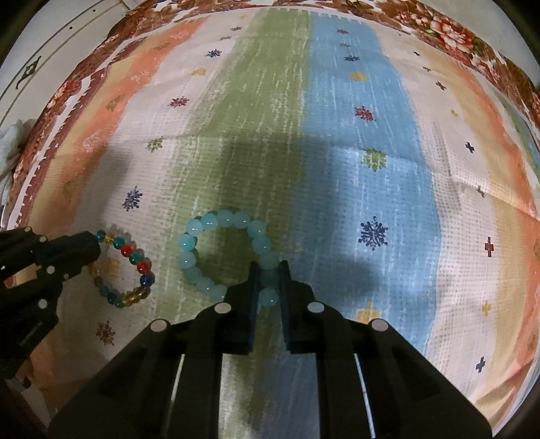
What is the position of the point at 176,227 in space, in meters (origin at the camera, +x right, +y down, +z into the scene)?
(-0.067, 0.006, 0.137)

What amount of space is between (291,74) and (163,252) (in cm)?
21.2

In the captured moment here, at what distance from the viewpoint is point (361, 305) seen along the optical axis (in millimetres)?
114

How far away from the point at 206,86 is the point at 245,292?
0.211 metres

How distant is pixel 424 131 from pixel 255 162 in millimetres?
171

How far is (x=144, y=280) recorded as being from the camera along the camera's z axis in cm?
12.2

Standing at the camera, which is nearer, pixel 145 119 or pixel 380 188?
pixel 380 188

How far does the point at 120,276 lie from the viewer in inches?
5.00

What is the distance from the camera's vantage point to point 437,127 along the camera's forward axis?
152mm

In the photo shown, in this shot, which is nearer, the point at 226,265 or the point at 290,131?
the point at 226,265

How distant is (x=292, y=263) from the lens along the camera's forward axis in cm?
12.5

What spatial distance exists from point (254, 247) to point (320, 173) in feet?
0.230

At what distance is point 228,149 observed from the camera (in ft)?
0.508

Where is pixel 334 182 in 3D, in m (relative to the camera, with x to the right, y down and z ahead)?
(0.046, -0.025, 0.141)

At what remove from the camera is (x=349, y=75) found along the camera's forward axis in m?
0.181

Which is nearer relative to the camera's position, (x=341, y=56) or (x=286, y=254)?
(x=286, y=254)

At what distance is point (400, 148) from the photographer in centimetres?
14.7

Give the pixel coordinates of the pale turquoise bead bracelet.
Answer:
(206, 221)
